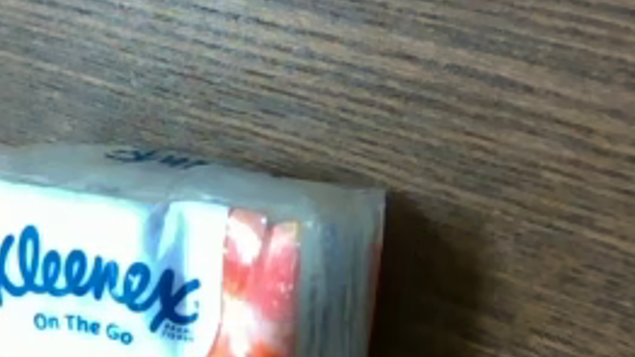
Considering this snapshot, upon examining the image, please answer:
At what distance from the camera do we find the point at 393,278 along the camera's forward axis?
10.4 cm

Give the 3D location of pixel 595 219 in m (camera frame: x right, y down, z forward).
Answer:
(0.032, 0.005, 0.095)

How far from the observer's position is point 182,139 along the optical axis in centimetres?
11.3

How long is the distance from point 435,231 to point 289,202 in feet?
0.084

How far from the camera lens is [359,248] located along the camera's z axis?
0.094 m

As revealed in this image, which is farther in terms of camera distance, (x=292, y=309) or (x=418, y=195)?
(x=418, y=195)

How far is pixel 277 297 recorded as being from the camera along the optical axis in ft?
0.256

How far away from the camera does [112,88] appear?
116 mm

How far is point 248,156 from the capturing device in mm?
110

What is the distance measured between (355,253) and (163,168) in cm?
2.8

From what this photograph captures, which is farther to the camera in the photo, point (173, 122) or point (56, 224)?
point (173, 122)

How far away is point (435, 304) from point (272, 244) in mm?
34

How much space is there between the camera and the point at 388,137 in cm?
10.2

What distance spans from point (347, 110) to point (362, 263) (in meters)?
0.021

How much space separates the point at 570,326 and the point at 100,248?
0.057 meters

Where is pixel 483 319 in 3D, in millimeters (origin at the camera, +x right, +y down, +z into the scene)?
(21, 18, 101)

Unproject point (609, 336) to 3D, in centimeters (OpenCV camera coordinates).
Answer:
(3.5, 1.9, 9.6)

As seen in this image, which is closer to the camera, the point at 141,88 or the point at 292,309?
the point at 292,309

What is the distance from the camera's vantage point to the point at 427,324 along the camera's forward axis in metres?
0.104

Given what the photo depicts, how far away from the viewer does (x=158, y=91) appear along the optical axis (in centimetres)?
11.3
